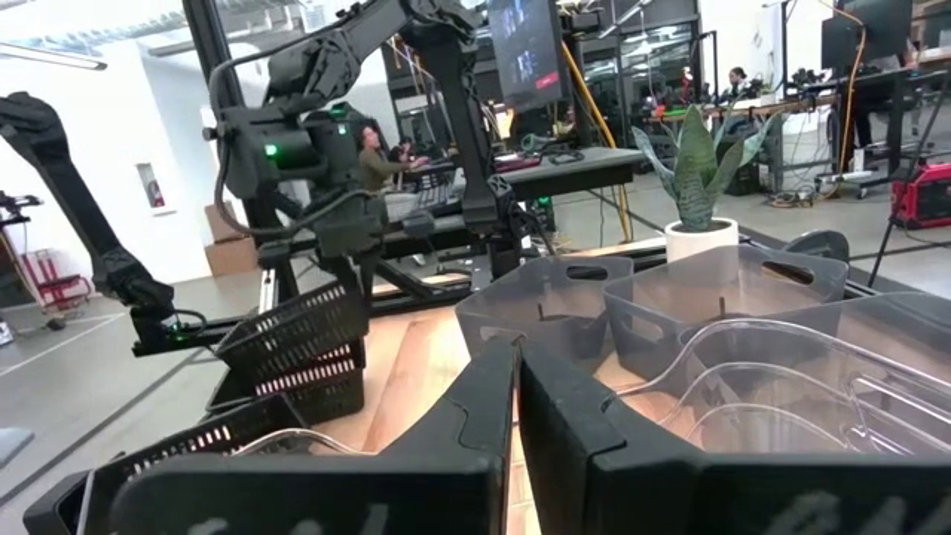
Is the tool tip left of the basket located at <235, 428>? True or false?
False.
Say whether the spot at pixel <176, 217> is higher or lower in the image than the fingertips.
Higher.
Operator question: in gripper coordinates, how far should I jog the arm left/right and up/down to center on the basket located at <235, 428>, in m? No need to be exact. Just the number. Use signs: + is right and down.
(-0.23, 0.24)
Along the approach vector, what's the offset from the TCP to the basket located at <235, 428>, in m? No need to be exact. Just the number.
0.27
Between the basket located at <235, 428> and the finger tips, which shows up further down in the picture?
The basket located at <235, 428>.
